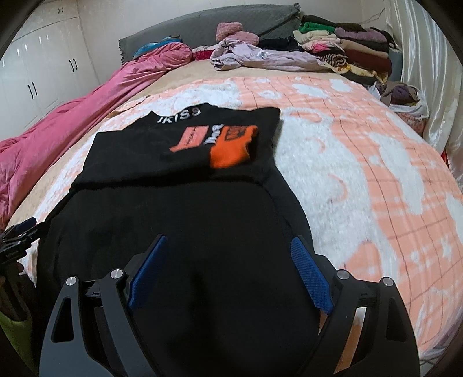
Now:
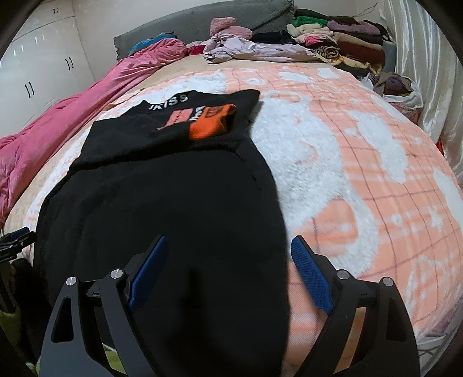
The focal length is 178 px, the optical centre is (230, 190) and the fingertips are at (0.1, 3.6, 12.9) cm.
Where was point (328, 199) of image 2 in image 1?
[358, 243]
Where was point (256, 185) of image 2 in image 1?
[289, 230]
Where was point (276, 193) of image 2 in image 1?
[309, 239]
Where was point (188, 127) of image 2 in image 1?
[208, 153]
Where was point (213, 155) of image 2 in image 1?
[238, 188]
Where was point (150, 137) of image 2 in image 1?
[162, 160]
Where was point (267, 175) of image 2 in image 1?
[300, 218]
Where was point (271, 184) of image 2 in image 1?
[305, 228]
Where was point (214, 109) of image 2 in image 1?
[234, 130]
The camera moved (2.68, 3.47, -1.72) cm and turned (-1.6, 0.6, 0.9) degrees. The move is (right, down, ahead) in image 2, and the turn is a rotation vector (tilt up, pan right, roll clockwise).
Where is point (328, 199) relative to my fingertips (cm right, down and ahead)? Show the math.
Match in image 1: (358, 243)
Lens distortion: too large to triangulate
Depth ≈ 14.9 cm
Right of the camera ≈ 9.3 cm
Down from the camera ≈ 0.8 cm
Offset = (right, down, depth) - fingertips = (9.3, 0.8, 14.9) - (0.1, 3.6, 12.9) = (9.2, -2.8, 2.0) cm
Would closing now pinch that exact spot? no
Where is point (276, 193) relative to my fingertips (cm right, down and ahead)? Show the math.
Match in image 1: (309, 239)
Lens distortion: too large to triangulate
Depth ≈ 14.3 cm
Right of the camera = (x - centre x) × depth / focal length = (276 - 230) × 14.3 / 178 = 3.7 cm
Down from the camera = (y - centre y) × depth / focal length = (193 - 190) × 14.3 / 178 = 0.2 cm
Offset = (right, down, depth) - fingertips = (3.7, 0.2, 14.3) - (0.1, 3.6, 12.9) = (3.6, -3.4, 1.4) cm
Would closing now pinch that exact spot? no
